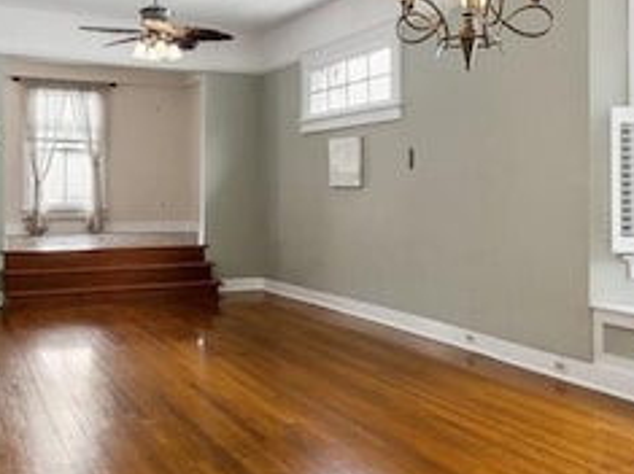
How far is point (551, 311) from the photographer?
5.11m

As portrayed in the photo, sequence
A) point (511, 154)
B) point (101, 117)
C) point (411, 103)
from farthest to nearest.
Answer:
point (101, 117), point (411, 103), point (511, 154)

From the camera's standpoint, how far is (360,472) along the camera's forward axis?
3553 millimetres

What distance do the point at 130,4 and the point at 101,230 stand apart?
16.1 feet

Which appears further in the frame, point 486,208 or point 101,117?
point 101,117

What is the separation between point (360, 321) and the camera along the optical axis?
730cm

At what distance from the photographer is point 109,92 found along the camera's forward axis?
12118 millimetres

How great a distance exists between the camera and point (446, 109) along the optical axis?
608 cm

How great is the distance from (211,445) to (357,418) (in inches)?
32.7

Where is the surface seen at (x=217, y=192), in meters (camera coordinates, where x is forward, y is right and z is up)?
(9.40, -1.13, 0.54)

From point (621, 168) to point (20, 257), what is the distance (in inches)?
247

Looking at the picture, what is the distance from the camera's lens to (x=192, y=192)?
1280 cm

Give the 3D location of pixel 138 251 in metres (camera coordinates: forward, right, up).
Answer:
(9.21, -1.96, -0.14)

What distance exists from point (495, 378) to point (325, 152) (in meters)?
3.61

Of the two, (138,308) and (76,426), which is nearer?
(76,426)

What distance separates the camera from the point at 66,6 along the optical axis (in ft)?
26.9

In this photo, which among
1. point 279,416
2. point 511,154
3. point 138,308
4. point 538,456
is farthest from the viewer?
point 138,308

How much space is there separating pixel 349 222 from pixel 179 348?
7.21ft

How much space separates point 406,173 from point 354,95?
50.7 inches

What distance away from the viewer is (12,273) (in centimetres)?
844

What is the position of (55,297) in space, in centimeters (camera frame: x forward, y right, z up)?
(844, -262, -58)

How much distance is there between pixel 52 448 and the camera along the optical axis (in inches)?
155

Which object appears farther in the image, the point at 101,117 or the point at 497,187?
the point at 101,117
